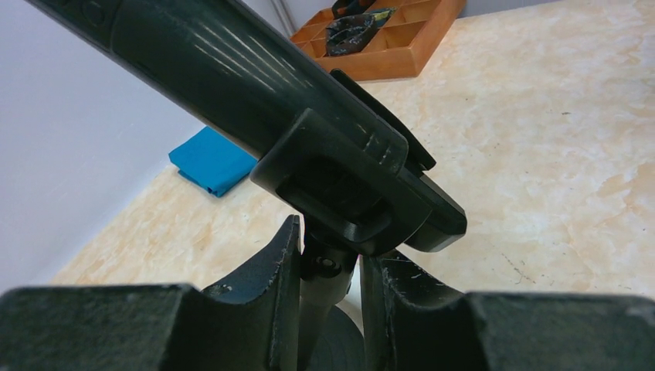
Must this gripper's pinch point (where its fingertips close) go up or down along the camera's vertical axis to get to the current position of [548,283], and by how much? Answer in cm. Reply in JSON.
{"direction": "down", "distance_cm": 5.2}

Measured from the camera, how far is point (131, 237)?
506mm

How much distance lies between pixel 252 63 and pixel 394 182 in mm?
47

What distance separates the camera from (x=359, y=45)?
0.541 m

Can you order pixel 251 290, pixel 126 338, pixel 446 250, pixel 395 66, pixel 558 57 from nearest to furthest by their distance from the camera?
pixel 126 338 → pixel 251 290 → pixel 446 250 → pixel 558 57 → pixel 395 66

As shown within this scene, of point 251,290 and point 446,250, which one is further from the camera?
point 446,250

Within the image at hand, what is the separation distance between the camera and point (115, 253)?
0.491 metres

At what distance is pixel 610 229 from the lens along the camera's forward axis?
25.0 cm

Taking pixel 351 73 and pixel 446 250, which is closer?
pixel 446 250

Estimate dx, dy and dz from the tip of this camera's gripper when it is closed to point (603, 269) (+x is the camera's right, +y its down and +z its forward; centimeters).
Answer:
(19.1, 4.0, 8.3)

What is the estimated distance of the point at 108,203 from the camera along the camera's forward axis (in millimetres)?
599

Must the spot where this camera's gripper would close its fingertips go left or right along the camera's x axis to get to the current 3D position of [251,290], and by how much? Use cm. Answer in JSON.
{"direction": "left", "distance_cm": 1.8}

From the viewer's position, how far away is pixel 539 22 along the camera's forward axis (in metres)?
0.489

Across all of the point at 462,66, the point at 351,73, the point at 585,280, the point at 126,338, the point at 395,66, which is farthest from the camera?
the point at 351,73

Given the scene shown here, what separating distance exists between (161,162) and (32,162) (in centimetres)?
19.8

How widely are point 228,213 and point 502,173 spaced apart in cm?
33.7

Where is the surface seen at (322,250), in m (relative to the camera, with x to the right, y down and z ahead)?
(-0.004, 0.022, 0.112)

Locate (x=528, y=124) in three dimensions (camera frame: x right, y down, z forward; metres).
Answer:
(0.211, -0.066, 0.356)

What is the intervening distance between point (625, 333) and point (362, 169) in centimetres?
6.2

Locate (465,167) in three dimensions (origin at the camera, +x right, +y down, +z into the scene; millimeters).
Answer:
(139, -19, 349)

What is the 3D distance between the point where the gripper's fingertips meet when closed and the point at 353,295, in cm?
16.4

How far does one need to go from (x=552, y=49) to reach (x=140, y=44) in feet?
1.661

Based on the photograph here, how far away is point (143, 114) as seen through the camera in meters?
0.630

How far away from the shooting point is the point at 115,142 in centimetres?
59.9

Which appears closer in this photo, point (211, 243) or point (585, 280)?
point (585, 280)

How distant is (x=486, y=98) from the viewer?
41.3 cm

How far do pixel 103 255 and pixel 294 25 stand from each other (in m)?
0.693
